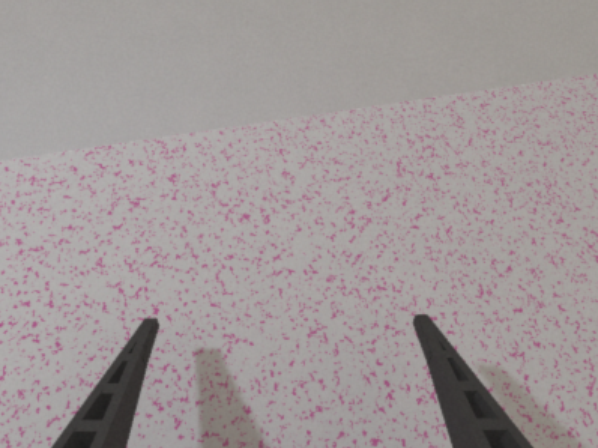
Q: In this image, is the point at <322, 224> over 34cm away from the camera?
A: No
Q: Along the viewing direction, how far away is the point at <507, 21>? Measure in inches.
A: Roughly 64.8in
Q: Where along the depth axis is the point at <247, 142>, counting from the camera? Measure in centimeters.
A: Roughly 18.8cm
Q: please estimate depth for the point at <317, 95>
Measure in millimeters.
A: Roughly 1304mm
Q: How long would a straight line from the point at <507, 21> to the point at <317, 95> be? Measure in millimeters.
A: Roughly 979mm
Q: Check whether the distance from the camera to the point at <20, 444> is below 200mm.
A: Yes
